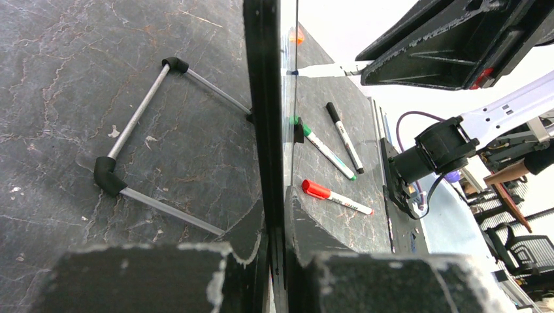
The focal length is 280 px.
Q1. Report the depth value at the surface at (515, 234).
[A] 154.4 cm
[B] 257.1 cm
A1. B

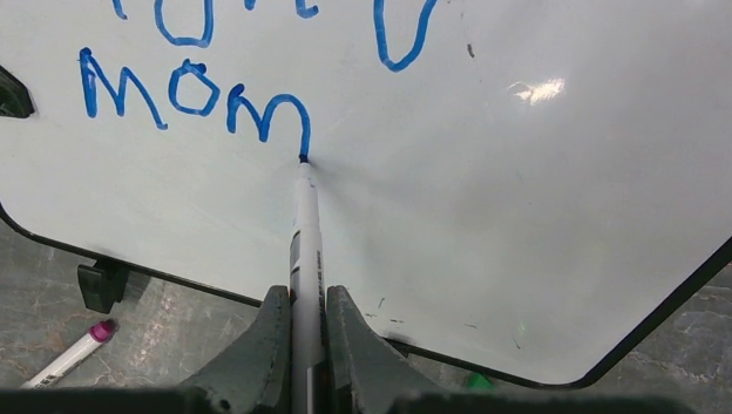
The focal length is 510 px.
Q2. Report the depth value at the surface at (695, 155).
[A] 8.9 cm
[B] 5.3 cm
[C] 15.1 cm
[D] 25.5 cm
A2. C

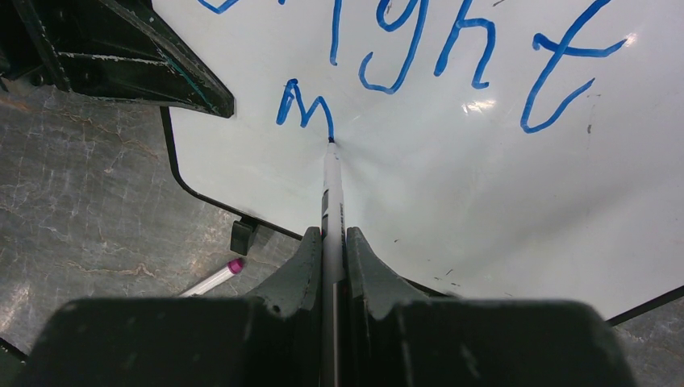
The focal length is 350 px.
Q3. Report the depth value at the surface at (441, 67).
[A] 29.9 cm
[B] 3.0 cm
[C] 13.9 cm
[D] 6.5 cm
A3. C

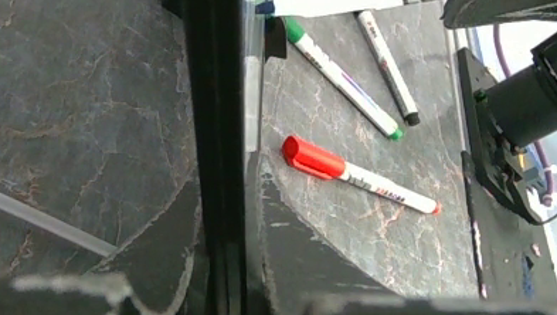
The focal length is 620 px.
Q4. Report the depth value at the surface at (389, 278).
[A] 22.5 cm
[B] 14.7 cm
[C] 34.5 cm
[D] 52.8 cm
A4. C

